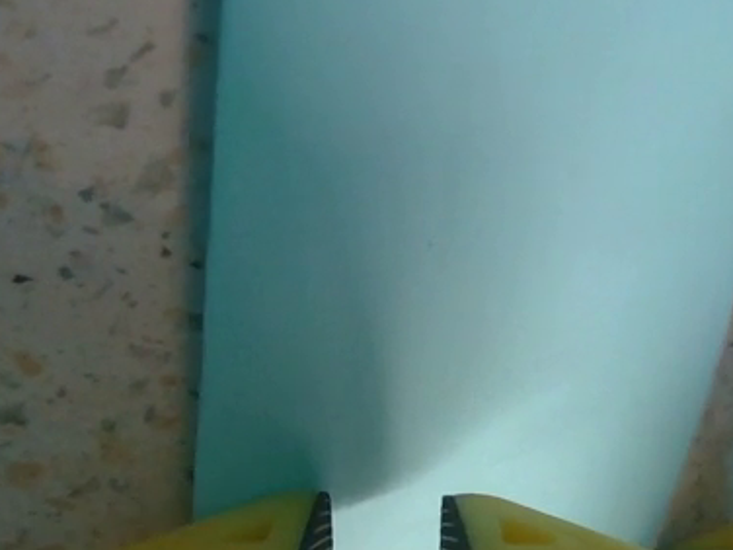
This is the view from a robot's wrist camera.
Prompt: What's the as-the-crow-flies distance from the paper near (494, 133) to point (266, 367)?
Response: Approx. 4.0 cm.

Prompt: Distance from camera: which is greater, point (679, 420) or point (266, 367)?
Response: Point (679, 420).

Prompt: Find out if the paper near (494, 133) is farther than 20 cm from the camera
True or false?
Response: False.

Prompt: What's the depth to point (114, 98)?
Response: Approx. 6.7 cm.

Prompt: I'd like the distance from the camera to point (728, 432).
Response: Approx. 15.9 cm.

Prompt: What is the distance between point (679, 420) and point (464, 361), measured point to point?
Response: Approx. 6.4 cm.

